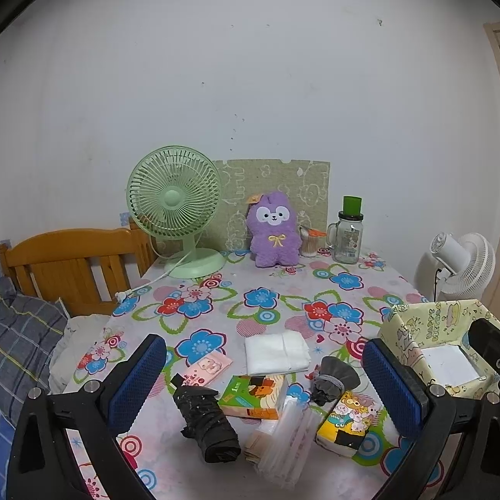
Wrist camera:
Suppose the photo fades out column by column, beginning on the left. Is the green lid gone before the middle of the picture? Answer in JSON.
Answer:
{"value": "no"}
If the green lid is struck on the side facing toward the purple plush, which way does it get knocked from the camera's view, right or left? Answer in JSON.
Answer:
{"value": "right"}
